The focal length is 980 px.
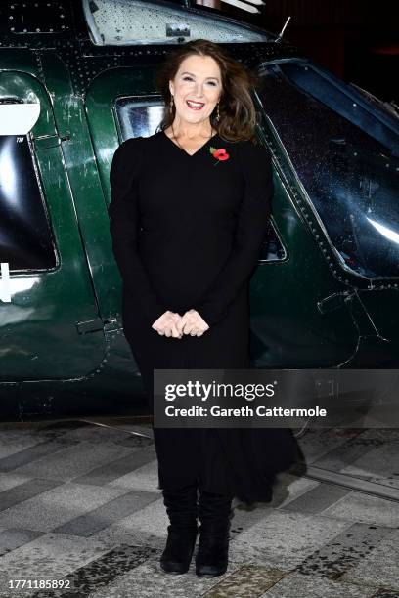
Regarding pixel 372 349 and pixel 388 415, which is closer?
pixel 372 349

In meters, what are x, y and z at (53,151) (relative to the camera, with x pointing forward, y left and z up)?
(4.52, 0.67, 0.68)

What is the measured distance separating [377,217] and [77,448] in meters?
2.16

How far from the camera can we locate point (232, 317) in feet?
12.2

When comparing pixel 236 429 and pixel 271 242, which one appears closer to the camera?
pixel 236 429

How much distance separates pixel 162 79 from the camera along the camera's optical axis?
3.79m

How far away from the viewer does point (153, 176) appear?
3.61 m

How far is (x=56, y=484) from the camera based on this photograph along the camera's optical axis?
4.96 metres

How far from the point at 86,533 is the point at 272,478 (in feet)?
3.04

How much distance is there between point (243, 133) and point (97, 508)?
6.35 ft

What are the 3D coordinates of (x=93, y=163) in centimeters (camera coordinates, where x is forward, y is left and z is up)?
(454, 49, 63)

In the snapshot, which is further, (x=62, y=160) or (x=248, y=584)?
(x=62, y=160)

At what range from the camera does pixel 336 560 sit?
12.9 feet

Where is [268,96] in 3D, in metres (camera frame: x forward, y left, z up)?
(4.63, -0.33, 0.96)

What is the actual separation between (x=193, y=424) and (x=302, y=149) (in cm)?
153

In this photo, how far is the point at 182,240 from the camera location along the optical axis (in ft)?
11.8

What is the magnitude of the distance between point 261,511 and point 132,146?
1.81 metres

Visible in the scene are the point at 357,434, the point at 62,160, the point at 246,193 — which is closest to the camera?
the point at 246,193

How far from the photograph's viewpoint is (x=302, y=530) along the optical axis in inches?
168

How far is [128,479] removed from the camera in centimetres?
501

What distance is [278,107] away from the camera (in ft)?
15.2

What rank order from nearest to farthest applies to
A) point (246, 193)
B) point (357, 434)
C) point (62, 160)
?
point (246, 193) < point (62, 160) < point (357, 434)

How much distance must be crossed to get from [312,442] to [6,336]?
6.22 ft
